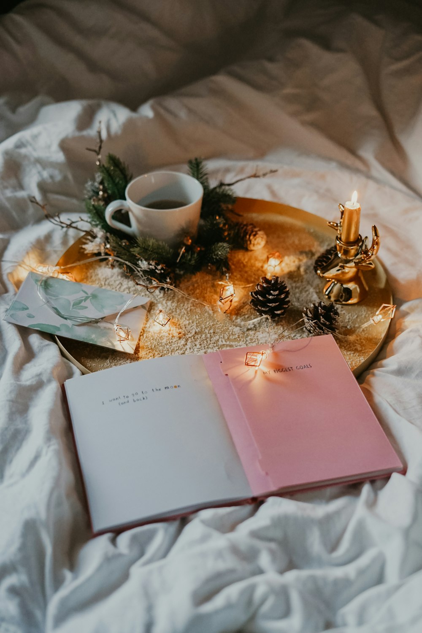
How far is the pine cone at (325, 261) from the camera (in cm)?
79.9
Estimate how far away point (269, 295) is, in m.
0.713
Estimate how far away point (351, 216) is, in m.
0.699
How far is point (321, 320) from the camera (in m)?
0.694
